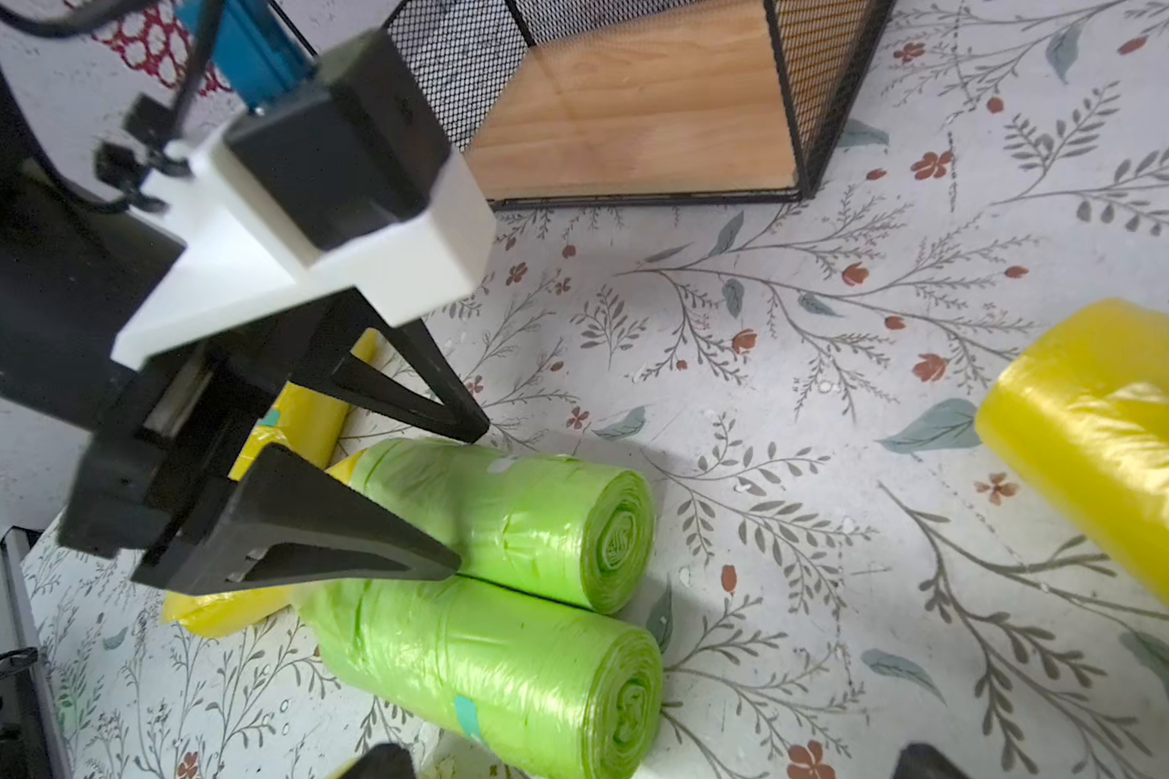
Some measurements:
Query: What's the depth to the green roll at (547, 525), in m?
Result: 0.186 m
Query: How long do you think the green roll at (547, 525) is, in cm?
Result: 13.4 cm
